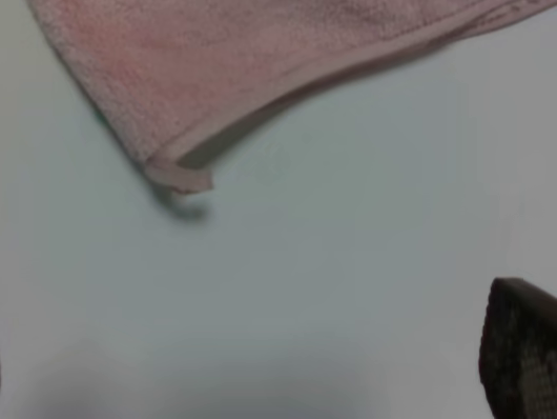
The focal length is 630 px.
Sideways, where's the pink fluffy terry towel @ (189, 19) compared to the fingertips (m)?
It's 0.014 m to the left.

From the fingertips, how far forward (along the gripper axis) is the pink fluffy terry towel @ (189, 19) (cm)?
Close to 12.8 cm.

